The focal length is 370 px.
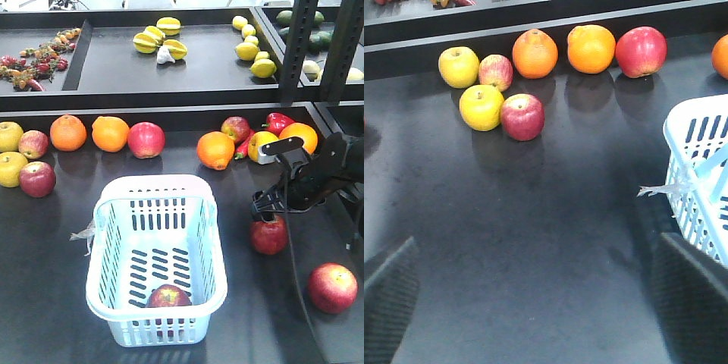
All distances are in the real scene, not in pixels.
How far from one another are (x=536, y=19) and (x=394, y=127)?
0.395 metres

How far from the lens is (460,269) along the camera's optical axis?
1.688 ft

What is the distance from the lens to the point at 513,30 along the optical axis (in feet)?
2.438

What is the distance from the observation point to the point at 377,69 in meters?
0.767

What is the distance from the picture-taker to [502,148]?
2.109 feet

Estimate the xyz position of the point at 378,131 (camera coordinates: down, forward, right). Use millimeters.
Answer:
(-93, 687, -308)

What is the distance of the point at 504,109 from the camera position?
0.617 meters

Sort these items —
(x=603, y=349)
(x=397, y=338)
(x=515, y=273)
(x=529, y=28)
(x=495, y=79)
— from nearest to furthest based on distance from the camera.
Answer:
(x=397, y=338), (x=603, y=349), (x=515, y=273), (x=495, y=79), (x=529, y=28)

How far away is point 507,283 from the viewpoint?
49.9 centimetres

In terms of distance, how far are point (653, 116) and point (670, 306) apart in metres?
0.595

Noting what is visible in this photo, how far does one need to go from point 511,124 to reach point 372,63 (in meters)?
0.362

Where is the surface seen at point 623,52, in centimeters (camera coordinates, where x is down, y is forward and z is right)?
(-23.8, 68.7, 14.0)

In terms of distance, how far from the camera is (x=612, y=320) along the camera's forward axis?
467 millimetres

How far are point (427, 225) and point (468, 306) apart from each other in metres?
0.142

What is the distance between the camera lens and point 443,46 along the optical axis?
29.41 inches

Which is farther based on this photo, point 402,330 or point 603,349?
point 603,349

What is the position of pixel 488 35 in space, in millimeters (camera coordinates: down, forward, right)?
(-292, 741, -116)

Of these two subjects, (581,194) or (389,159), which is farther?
(389,159)

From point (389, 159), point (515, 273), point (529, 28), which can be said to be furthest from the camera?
point (529, 28)

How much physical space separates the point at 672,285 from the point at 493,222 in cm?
45.8

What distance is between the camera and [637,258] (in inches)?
20.09

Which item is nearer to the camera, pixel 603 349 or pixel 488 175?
pixel 603 349

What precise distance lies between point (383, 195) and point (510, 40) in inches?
15.56
